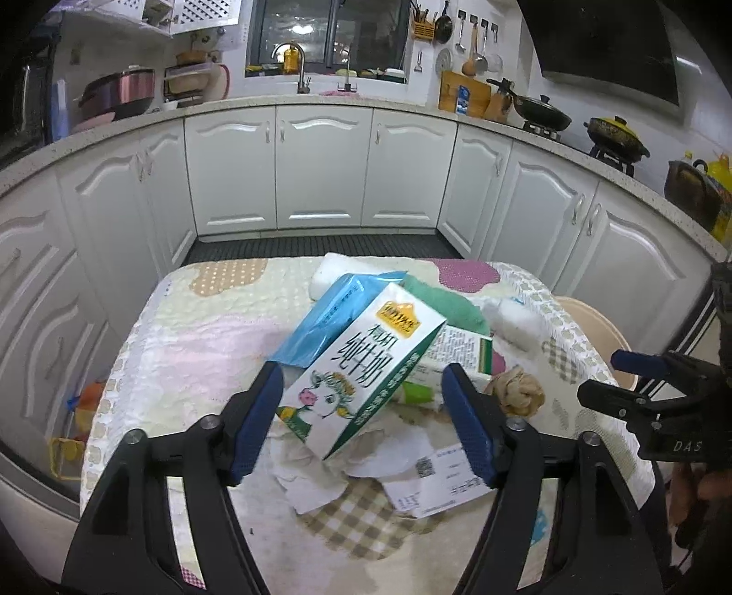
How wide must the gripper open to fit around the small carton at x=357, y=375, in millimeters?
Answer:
roughly 48 mm
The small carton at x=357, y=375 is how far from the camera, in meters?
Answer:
roughly 0.163 m
